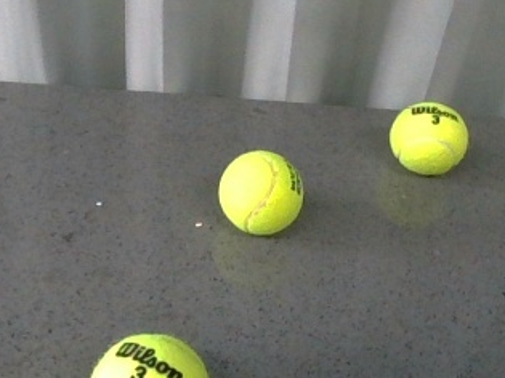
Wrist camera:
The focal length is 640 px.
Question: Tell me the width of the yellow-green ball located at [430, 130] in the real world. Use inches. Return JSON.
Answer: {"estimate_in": 3}

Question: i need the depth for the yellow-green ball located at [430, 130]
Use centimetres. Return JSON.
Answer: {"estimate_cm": 58}

